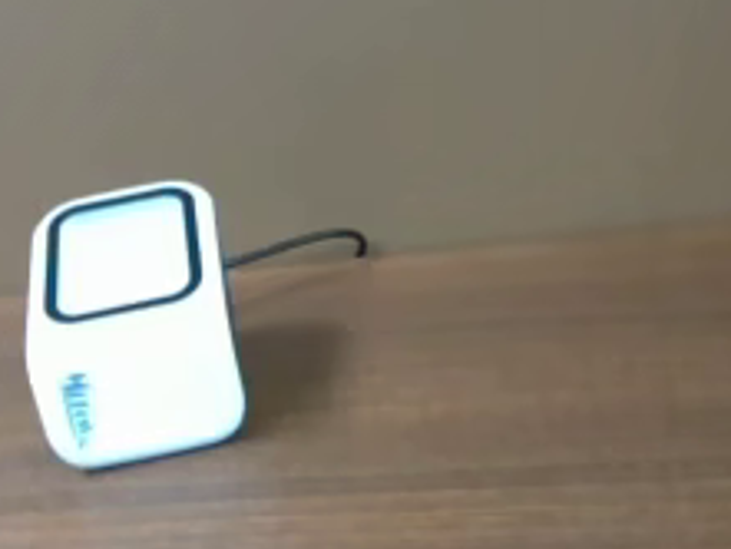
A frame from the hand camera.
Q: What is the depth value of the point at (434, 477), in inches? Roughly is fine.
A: ~17 in
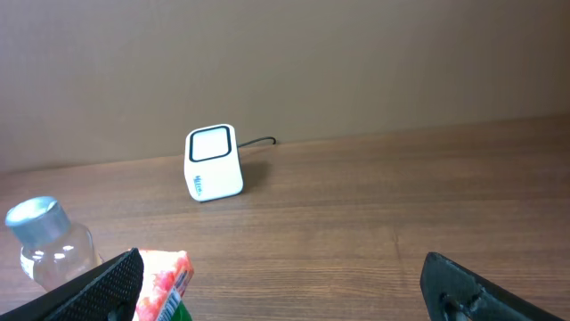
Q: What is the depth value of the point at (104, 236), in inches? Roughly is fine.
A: ~17 in
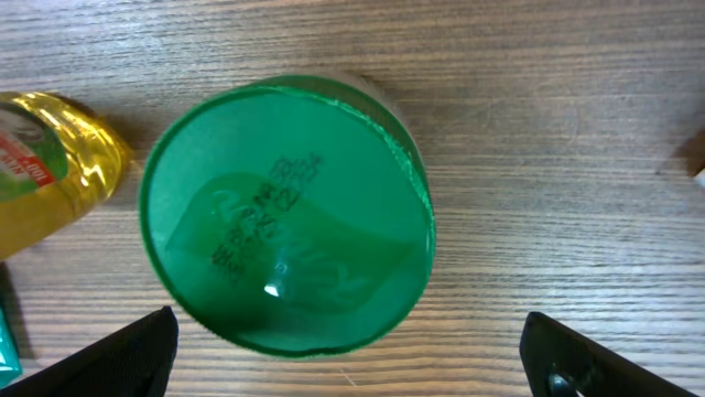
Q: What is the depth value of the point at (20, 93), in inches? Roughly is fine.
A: ~6 in
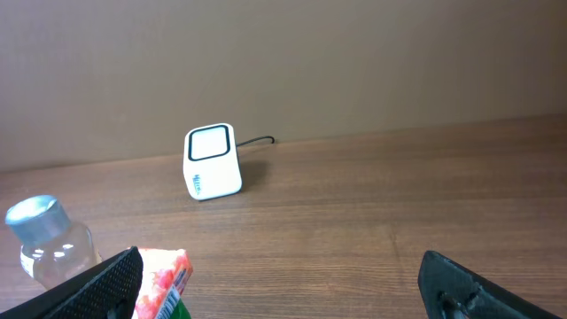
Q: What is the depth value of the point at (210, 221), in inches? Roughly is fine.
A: ~17 in
